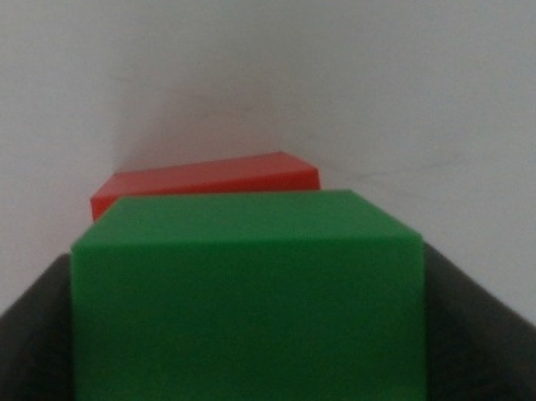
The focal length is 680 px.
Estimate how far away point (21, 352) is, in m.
0.086
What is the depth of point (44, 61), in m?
0.189
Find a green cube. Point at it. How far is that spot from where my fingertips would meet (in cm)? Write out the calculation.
Where the fingertips would meet: at (251, 307), depth: about 11.9 cm
Green cube: at (248, 293), depth: about 10.2 cm
Forward = object depth - fingertip depth = 10.2 - 11.9 = -1.7 cm
Right of the fingertips: about -0.1 cm
Down from the fingertips: about -0.7 cm
Total distance = sqrt(forward^2 + right^2 + down^2) = sqrt((-1.7)^2 + (-0.1)^2 + (-0.7)^2) = 1.8 cm
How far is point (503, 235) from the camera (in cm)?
20.2
